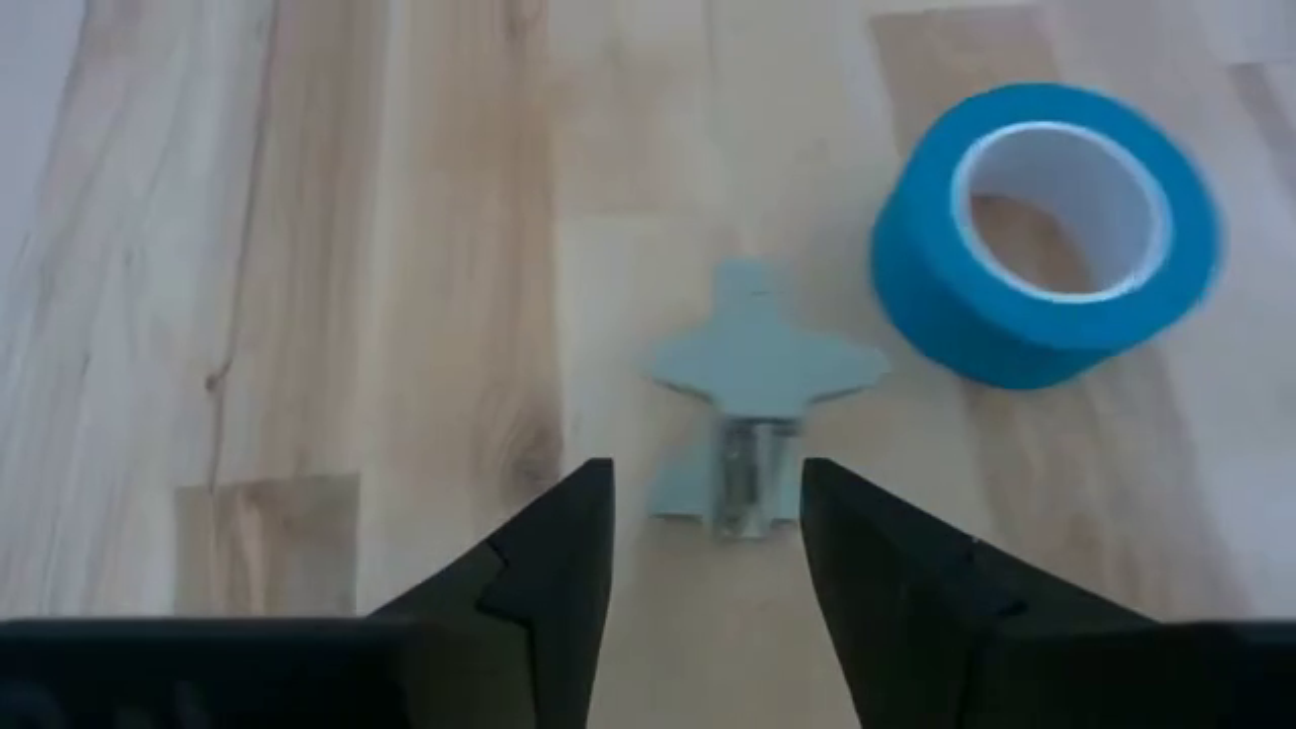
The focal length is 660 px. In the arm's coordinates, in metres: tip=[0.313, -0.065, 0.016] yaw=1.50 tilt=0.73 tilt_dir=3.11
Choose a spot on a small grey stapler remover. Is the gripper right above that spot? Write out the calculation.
Small grey stapler remover: pixel (744, 406)
Spot straight below the gripper: (707, 512)
Offset right in the picture ≈ 0.004 m
Offset up in the picture ≈ 0.009 m
Picture right, in the arm's axes = (cos(yaw), sin(yaw)) = (cos(1.50), sin(1.50)) = (0.071, 0.997)
Picture up, in the arm's axes = (-sin(yaw), cos(yaw)) = (-0.997, 0.071)
Move = offset right · picture right + offset up · picture up = 0.004 · (0.071, 0.997) + 0.009 · (-0.997, 0.071) = (-0.009, 0.005) m
New position = tip + move = (0.313, -0.065) + (-0.009, 0.005) = (0.304, -0.060) m
Distance to move = √((-0.009)² + 0.005²) = 0.010 m
Lined up (within 0.02 m)? 0.010 < 0.02, so yes
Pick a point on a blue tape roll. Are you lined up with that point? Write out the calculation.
Blue tape roll: pixel (1043, 231)
Spot straight below the gripper: (707, 512)
Offset right in the picture ≈ 0.083 m
Offset up in the picture ≈ 0.065 m
Picture right, in the arm's axes = (cos(yaw), sin(yaw)) = (cos(1.50), sin(1.50)) = (0.071, 0.997)
Picture up, in the arm's axes = (-sin(yaw), cos(yaw)) = (-0.997, 0.071)
Move = offset right · picture right + offset up · picture up = 0.083 · (0.071, 0.997) + 0.065 · (-0.997, 0.071) = (-0.059, 0.087) m
New position = tip + move = (0.313, -0.065) + (-0.059, 0.087) = (0.254, 0.022) m
Distance to move = √((-0.059)² + 0.087²) = 0.105 m
Lined up (within 0.02 m)? 0.105 ≥ 0.02, so no
